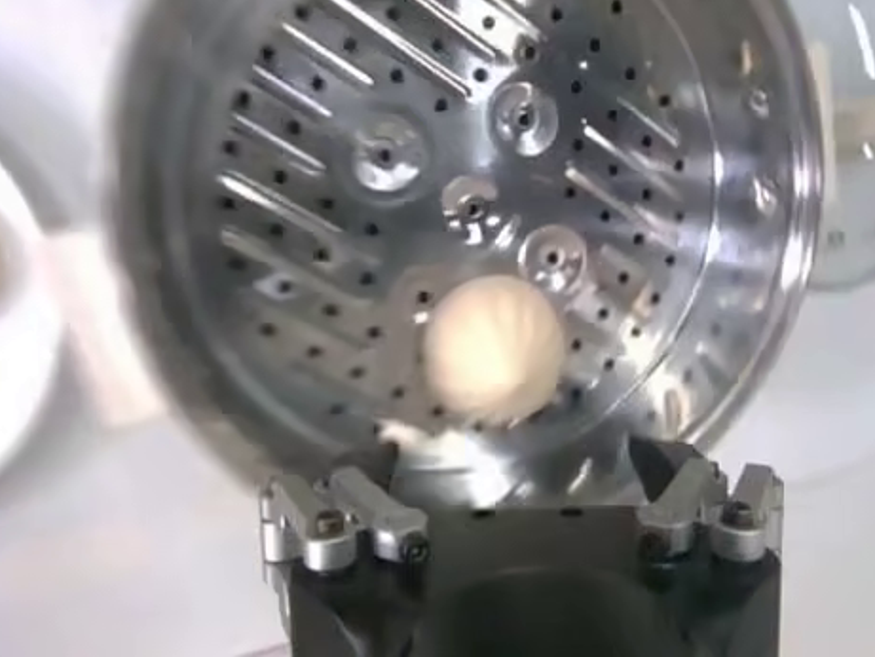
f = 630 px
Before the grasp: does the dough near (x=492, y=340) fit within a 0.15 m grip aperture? yes
